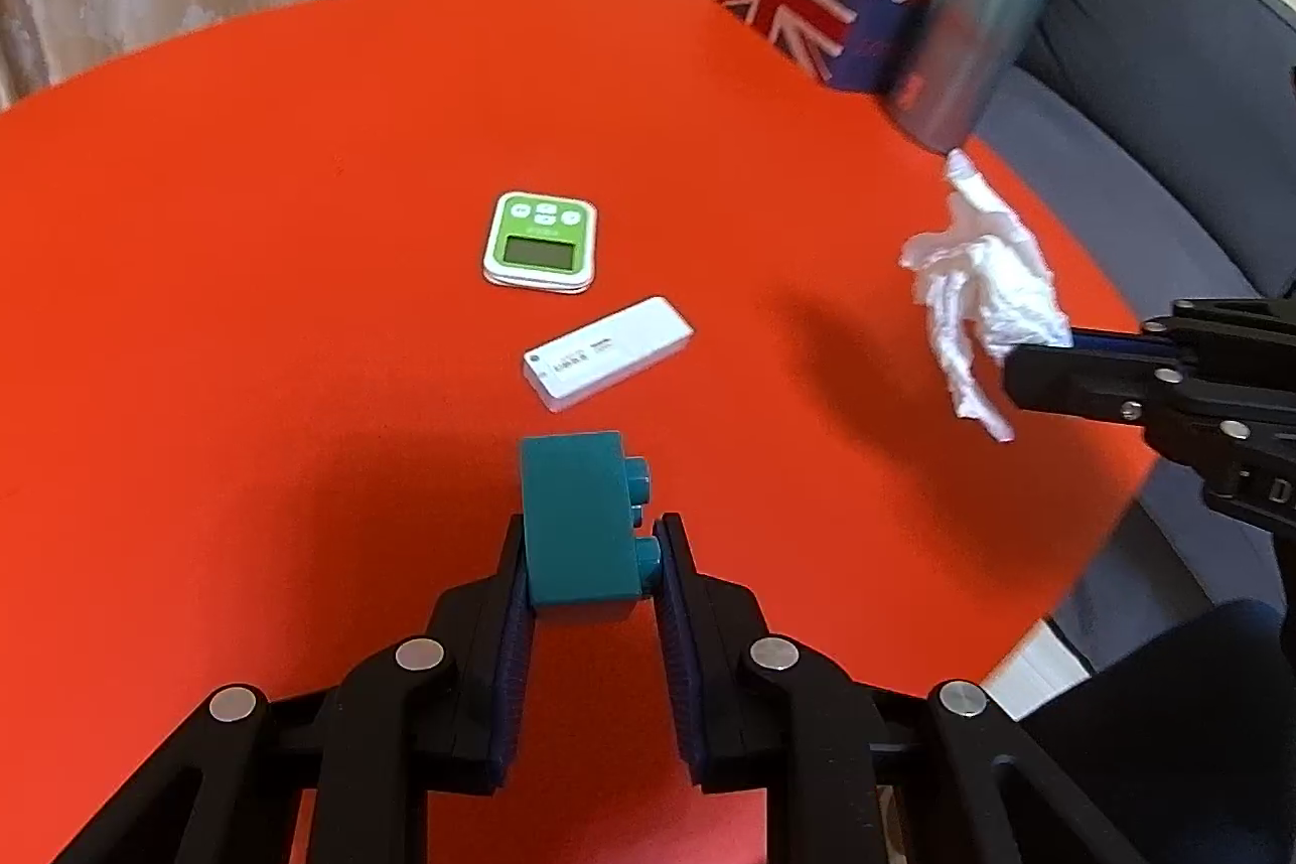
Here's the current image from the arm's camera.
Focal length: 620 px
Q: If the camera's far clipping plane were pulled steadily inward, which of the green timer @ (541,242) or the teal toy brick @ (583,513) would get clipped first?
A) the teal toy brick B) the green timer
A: B) the green timer
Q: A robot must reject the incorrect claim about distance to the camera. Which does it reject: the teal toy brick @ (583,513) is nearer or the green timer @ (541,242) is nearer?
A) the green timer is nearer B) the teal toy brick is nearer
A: A) the green timer is nearer
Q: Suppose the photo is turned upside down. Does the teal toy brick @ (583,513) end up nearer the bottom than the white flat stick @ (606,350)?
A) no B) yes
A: A) no
